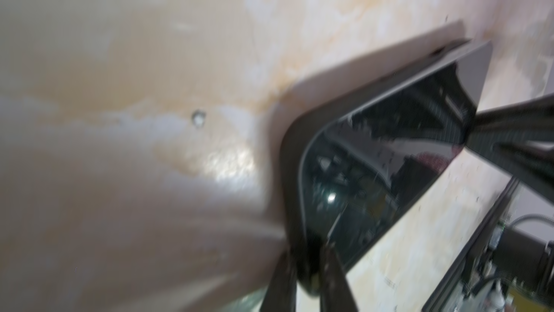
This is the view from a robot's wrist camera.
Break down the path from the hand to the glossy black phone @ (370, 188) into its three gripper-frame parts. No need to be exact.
Move 3 cm right, 2 cm up and 2 cm forward.
